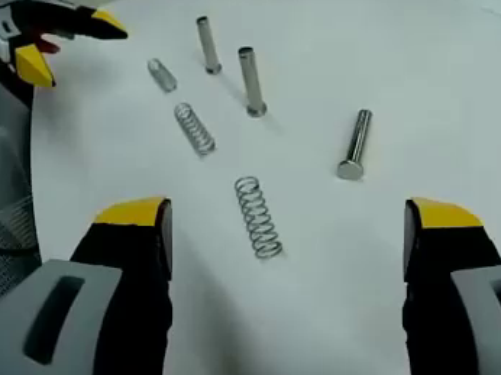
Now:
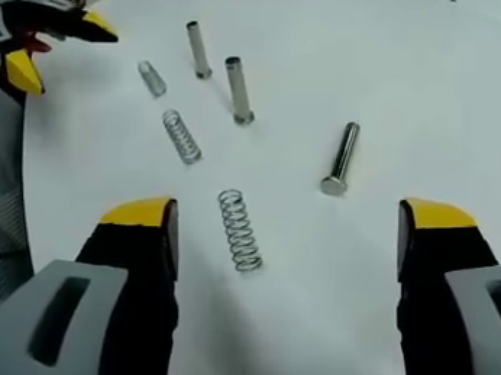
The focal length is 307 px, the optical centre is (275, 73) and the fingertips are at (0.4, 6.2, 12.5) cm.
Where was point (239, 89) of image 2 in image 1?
[252, 79]
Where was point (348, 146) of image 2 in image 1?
[361, 132]
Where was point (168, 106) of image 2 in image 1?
[180, 100]
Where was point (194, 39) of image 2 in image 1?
[204, 35]
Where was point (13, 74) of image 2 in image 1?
[23, 68]
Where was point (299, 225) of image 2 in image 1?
[317, 210]
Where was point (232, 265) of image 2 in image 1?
[251, 252]
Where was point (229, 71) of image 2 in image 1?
[242, 61]
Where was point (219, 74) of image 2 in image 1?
[230, 68]
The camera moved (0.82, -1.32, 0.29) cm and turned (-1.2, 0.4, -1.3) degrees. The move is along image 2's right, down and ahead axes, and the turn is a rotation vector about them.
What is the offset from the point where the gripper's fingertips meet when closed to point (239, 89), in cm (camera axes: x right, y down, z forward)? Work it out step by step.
In image 1: (252, 79)
Lens distortion: small
With the camera's turn undone = (252, 79) rotated by (1.2, -0.4, 1.3) degrees = (250, 72)
Disparity in y = 72 - 89 = -17 px
Pixels from centre = 72 - 73 = -1 px
Depth = (focal length · move down - pixels from centre · move ahead) / disparity = (307 · (-1.32) - (-1) · 0.29) / (-17) = (-405.24 - (-0.29)) / (-17) = -404.95 / (-17) = 23.8 cm
Right of the camera = (x - centre x) · depth / focal length = (239 - 275) · 23.8 / 307 = -2.8 cm
Down from the camera = (y - centre y) · depth / focal length = (89 - 73) · 23.8 / 307 = 1.2 cm
Offset = (right, down, depth) - fingertips = (-2.8, 1.2, 23.8) - (0.4, 6.2, 12.5) = (-3.2, -5.0, 11.3) cm
Would closing now pinch that exact spot? no
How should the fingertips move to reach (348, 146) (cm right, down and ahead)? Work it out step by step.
In image 1: (361, 132)
Lens distortion: small
With the camera's turn undone = (361, 132) rotated by (1.2, -0.4, 1.3) degrees = (357, 127)
Disparity in y = 127 - 146 = -19 px
Pixels from centre = 127 - 73 = 54 px
Depth = (focal length · move down - pixels from centre · move ahead) / disparity = (307 · (-1.32) - 54 · 0.29) / (-19) = (-405.24 - 15.66) / (-19) = -420.9 / (-19) = 22.2 cm
Right of the camera ≈ 5.5 cm
Down from the camera ≈ 5.4 cm
Offset = (right, down, depth) - fingertips = (5.5, 5.4, 22.2) - (0.4, 6.2, 12.5) = (5.1, -0.8, 9.7) cm
Would closing now pinch that exact spot? no
